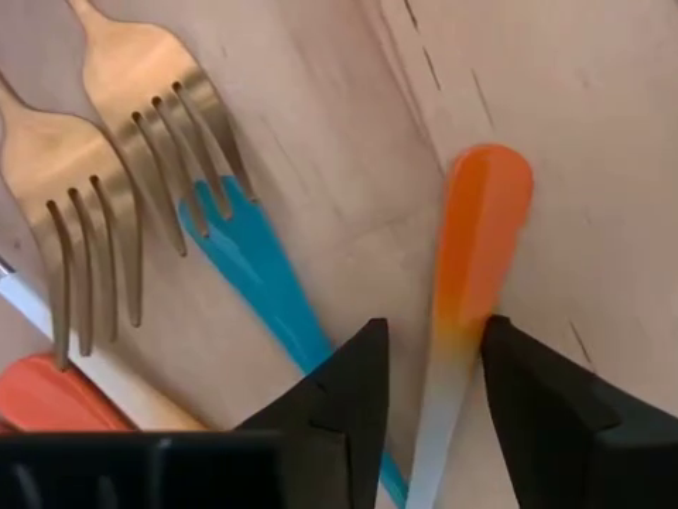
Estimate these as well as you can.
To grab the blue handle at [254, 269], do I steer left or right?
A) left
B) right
A

